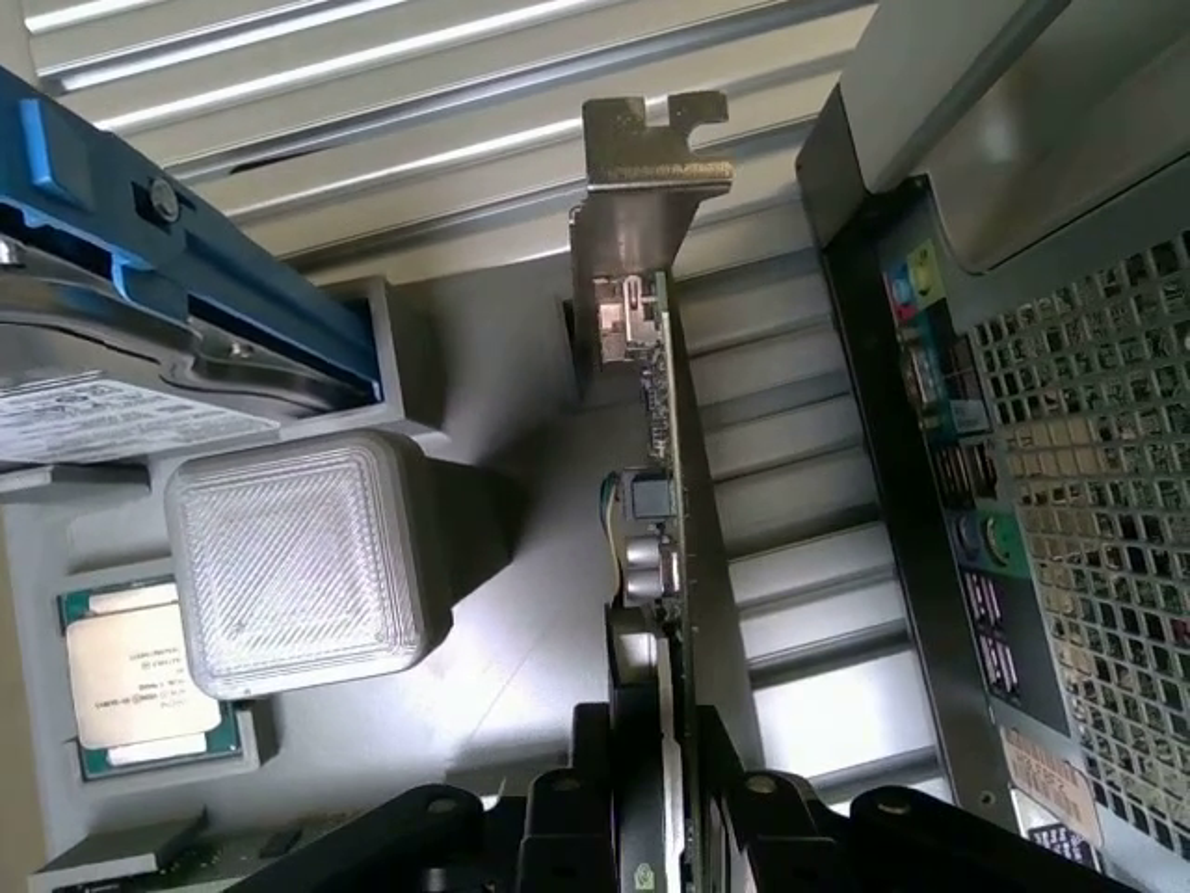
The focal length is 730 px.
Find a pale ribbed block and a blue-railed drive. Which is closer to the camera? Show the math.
Pale ribbed block: pixel (298, 559), depth ≈ 8.0 cm
Blue-railed drive: pixel (110, 352), depth ≈ 11.3 cm
Depths: 8.0 < 11.3
Closer to the camera: pale ribbed block
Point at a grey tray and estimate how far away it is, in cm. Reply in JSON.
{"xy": [501, 614], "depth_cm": 22.0}
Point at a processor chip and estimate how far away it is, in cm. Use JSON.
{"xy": [138, 679], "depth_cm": 20.7}
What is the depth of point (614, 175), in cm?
10.5
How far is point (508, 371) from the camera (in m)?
0.225
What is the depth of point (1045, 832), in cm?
19.8
